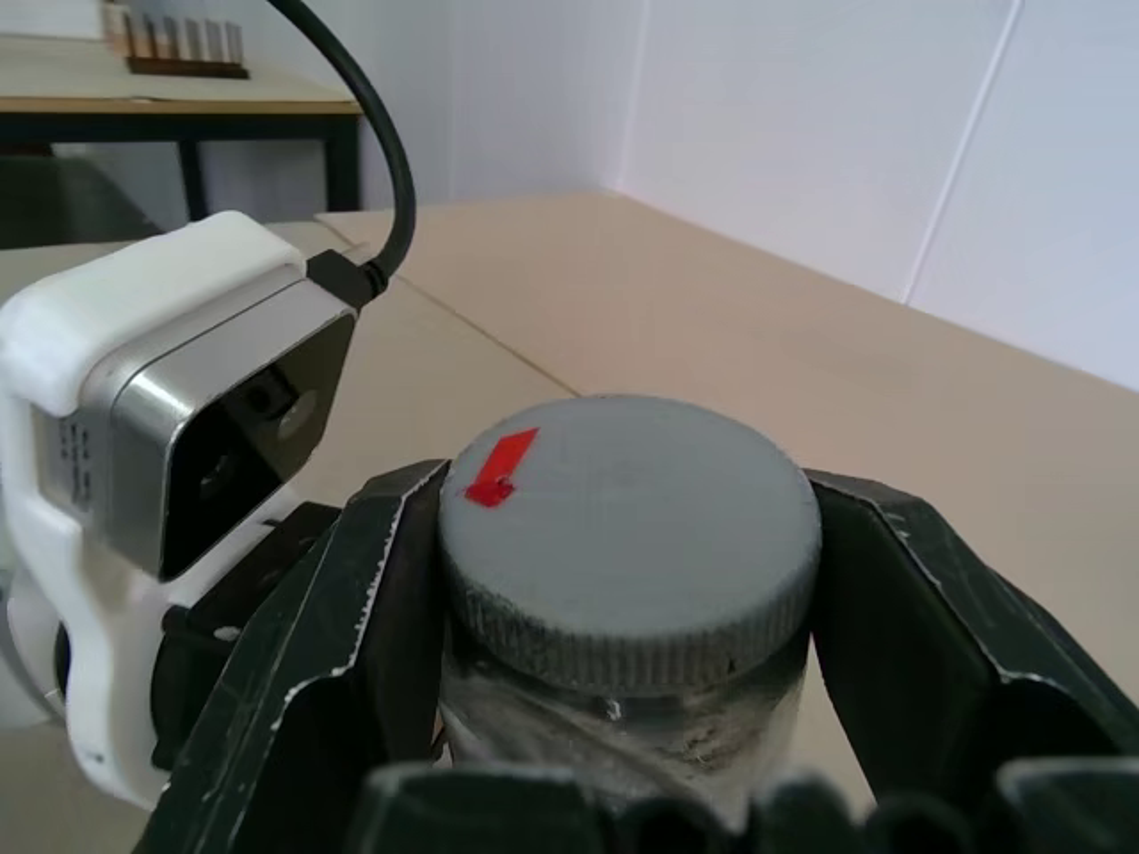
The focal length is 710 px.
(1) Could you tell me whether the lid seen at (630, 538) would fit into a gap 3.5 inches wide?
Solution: yes
